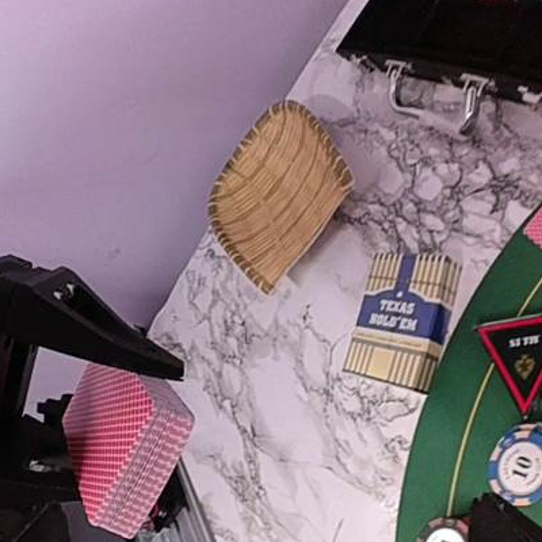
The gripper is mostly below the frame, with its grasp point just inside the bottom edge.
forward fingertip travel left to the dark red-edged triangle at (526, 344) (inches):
5
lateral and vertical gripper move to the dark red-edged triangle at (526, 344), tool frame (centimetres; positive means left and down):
[-15, 4]
